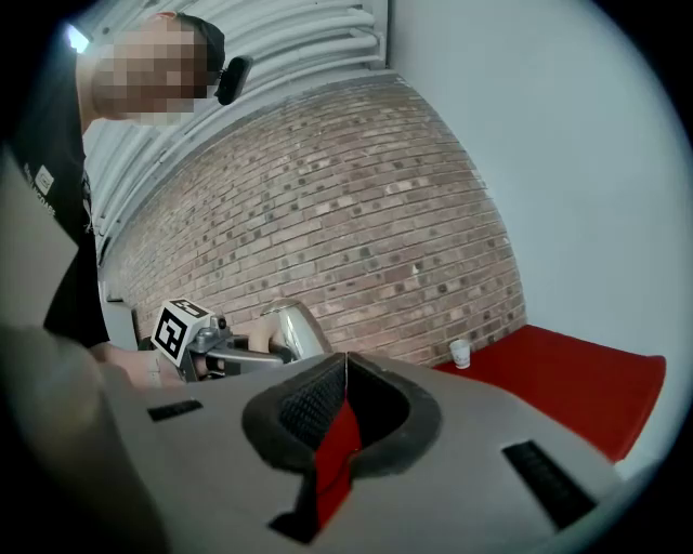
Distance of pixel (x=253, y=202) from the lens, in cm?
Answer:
71.7
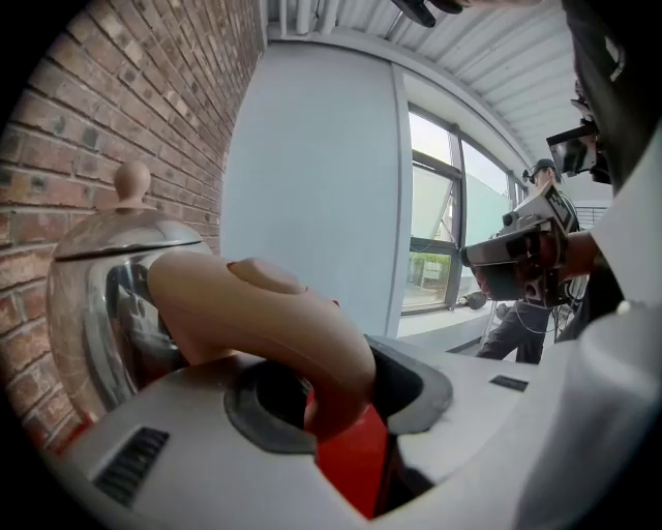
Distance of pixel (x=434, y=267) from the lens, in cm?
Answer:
149.2
